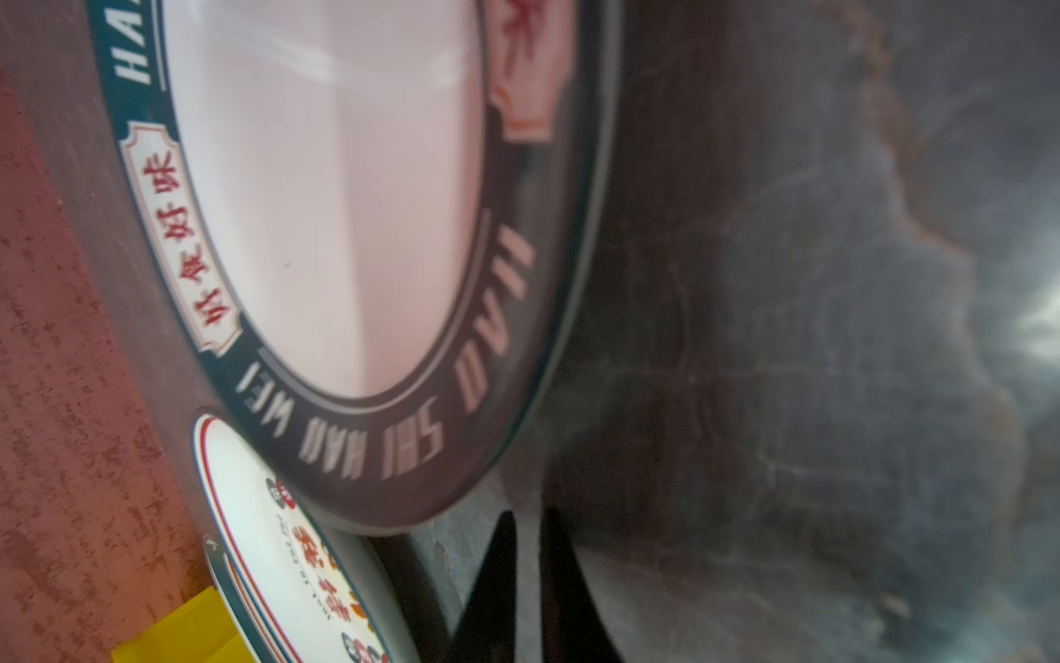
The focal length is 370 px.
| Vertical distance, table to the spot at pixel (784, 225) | 0.00 m |
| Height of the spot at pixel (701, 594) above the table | 0.00 m |
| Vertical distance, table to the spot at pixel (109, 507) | 0.06 m |
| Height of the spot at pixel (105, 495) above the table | 0.05 m |
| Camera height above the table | 0.06 m |
